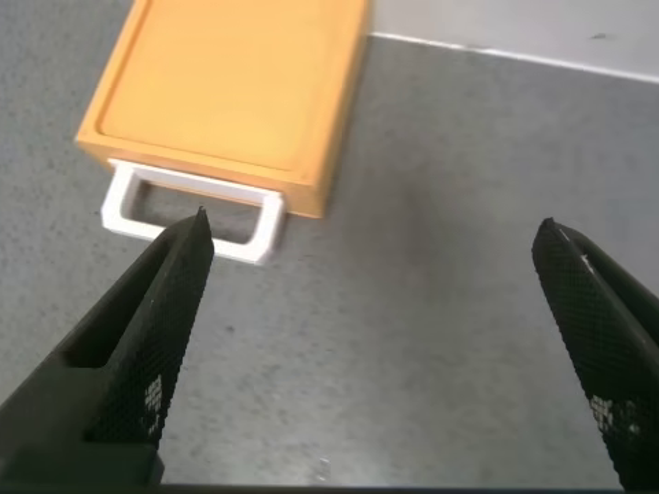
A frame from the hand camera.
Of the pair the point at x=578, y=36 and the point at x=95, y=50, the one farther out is the point at x=95, y=50.
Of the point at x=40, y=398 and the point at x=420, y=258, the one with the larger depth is the point at x=420, y=258.
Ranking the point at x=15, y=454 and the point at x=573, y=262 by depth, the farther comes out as the point at x=573, y=262.
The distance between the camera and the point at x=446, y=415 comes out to 34.8 cm.
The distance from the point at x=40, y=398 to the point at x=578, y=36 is 47.6 cm.
